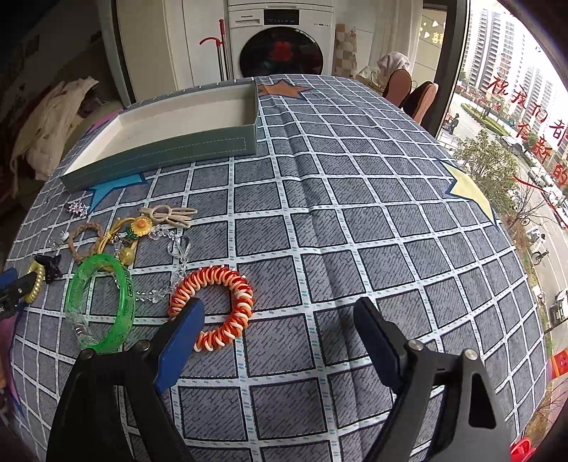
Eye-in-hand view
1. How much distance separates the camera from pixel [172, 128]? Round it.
Its depth is about 27 cm.
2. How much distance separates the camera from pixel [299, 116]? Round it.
Its depth is about 27 cm.
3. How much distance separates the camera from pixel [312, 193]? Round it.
Its depth is about 18 cm.
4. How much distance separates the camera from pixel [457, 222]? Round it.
Its depth is about 17 cm.
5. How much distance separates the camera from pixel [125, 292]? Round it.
Its depth is about 11 cm.
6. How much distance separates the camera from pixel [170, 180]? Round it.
Its depth is about 20 cm.
